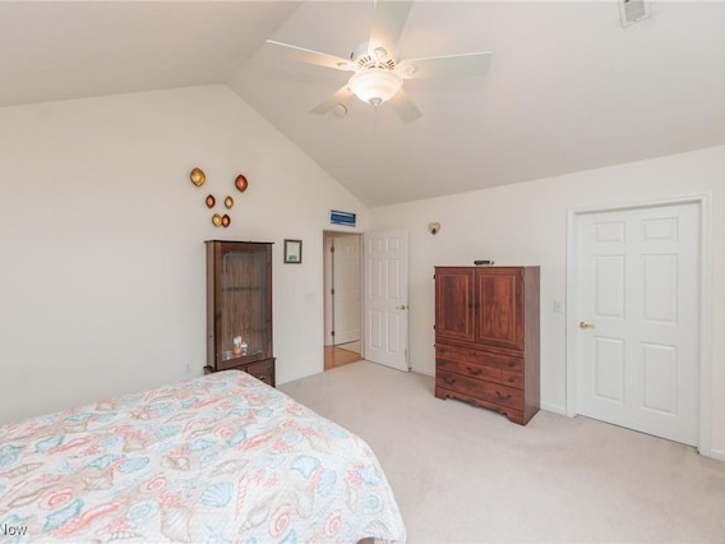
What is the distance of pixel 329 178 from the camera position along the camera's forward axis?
4459mm

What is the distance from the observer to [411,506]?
1.99m

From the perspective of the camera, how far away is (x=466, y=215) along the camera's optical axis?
12.8 feet

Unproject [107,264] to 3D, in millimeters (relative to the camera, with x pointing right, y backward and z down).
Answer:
(-2128, -2824, -58)

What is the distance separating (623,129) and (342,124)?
93.7 inches

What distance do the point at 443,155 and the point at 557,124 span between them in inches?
40.4

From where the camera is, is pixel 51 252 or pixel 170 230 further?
pixel 170 230

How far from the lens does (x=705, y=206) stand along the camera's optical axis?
2462mm

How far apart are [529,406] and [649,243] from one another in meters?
1.73

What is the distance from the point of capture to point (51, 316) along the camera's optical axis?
2.60 meters

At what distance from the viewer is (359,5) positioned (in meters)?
2.17

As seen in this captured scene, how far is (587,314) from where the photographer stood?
3.13 meters

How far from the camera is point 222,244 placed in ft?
10.5

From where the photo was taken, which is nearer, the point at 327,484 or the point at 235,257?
the point at 327,484

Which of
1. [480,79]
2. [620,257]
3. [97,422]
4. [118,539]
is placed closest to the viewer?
[118,539]

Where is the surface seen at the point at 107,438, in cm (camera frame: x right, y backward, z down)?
(-116, -153, 76)

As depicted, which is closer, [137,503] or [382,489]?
[137,503]

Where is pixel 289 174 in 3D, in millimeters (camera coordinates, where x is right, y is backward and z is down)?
(-877, -4035, -1169)

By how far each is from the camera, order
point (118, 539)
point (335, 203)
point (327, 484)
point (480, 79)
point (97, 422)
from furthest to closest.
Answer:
1. point (335, 203)
2. point (480, 79)
3. point (97, 422)
4. point (327, 484)
5. point (118, 539)

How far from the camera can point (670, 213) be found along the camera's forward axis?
2.68 meters

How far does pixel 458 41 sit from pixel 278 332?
3288 mm

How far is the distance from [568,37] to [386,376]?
146 inches

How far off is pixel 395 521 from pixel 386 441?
1233mm
